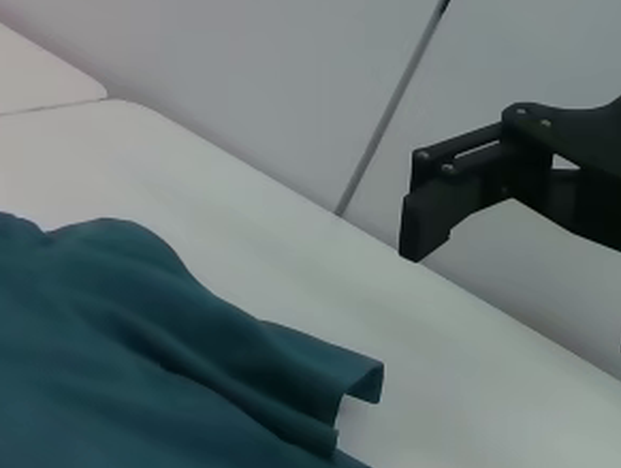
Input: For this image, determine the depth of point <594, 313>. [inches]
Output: The camera is 33.1 in from point <594, 313>.
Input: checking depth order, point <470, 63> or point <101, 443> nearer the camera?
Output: Point <101, 443> is nearer the lens.
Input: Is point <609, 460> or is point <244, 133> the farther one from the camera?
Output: It would be point <244, 133>.
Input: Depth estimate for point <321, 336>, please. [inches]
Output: That's 27.4 in.
